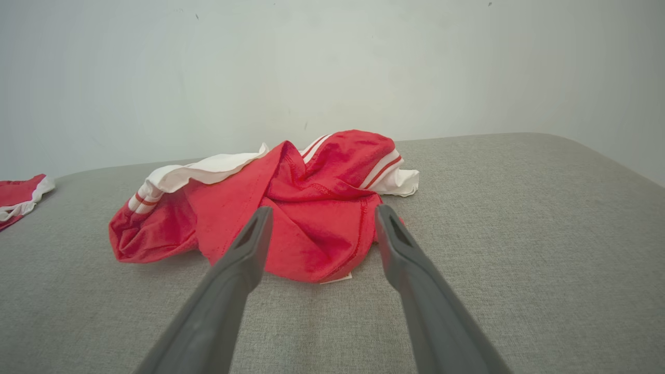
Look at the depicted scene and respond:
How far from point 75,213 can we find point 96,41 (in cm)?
47.3

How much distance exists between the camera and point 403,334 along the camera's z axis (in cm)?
16.7

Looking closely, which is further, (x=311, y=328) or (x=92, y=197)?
(x=92, y=197)

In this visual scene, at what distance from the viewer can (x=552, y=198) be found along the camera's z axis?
0.259 metres

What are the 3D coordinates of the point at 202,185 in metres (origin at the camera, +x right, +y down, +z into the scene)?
(-0.130, -0.021, 0.247)

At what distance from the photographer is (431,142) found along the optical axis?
427 millimetres

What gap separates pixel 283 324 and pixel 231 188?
0.133 metres

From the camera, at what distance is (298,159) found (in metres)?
0.262

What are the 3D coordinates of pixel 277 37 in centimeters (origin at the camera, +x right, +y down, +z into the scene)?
(-12.1, -35.6, 52.2)

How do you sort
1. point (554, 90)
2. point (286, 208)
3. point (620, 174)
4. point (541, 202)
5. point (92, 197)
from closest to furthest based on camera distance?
point (286, 208)
point (541, 202)
point (620, 174)
point (92, 197)
point (554, 90)

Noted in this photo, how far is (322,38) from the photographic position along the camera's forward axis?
1.704ft

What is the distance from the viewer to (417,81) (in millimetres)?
550

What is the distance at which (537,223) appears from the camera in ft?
0.754

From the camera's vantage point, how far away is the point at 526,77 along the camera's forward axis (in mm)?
529

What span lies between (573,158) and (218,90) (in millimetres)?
677

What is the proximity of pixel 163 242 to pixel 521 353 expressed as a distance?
0.274 m

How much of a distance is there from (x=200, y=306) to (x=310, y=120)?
23.31 inches

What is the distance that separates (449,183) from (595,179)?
6.58 inches

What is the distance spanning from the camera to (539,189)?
0.902 feet

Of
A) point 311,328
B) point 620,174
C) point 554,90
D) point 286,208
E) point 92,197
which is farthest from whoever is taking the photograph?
point 554,90

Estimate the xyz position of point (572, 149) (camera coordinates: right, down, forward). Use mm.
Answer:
(350, -86, 366)

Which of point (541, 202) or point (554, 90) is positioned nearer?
point (541, 202)

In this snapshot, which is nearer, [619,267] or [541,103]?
[619,267]
